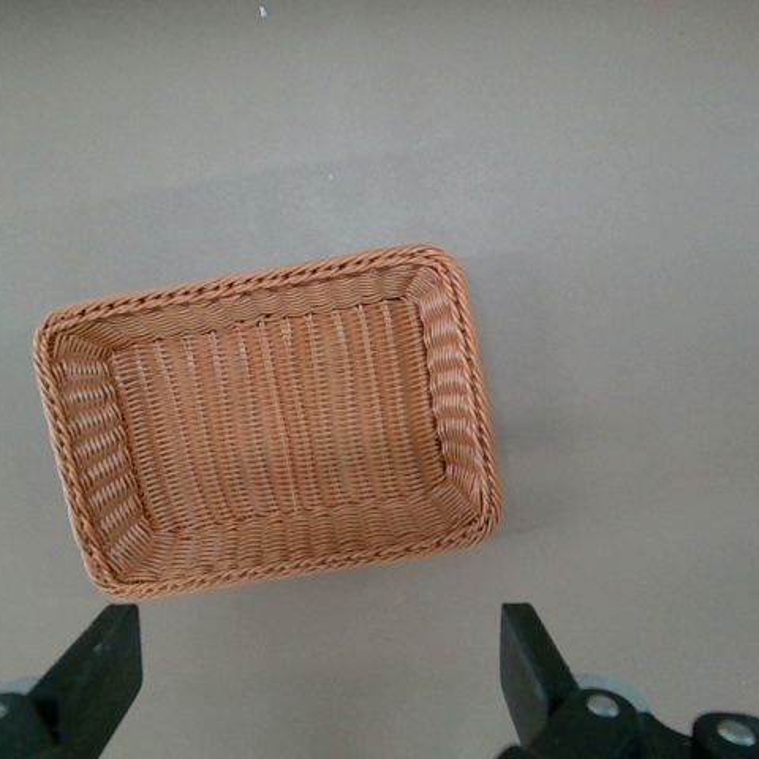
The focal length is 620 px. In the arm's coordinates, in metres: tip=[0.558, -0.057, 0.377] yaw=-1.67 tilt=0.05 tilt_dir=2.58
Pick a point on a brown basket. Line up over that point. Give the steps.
Brown basket: pixel (280, 422)
Where the gripper would land: (359, 398)
Offset right in the picture ≈ -0.070 m
Offset up in the picture ≈ -0.021 m
Picture right, in the arm's axes = (cos(yaw), sin(yaw)) = (cos(-1.67), sin(-1.67)) = (-0.099, -0.995)
Picture up, in the arm's axes = (-sin(yaw), cos(yaw)) = (0.995, -0.099)
Move = offset right · picture right + offset up · picture up = -0.070 · (-0.099, -0.995) + (-0.021) · (0.995, -0.099) = (-0.014, 0.072) m
New position = tip + move = (0.558, -0.057) + (-0.014, 0.072) = (0.544, 0.015) m
Distance to move = √((-0.014)² + 0.072²) = 0.073 m
Lined up before the move (within 0.02 m)? 0.073 ≥ 0.02, so no
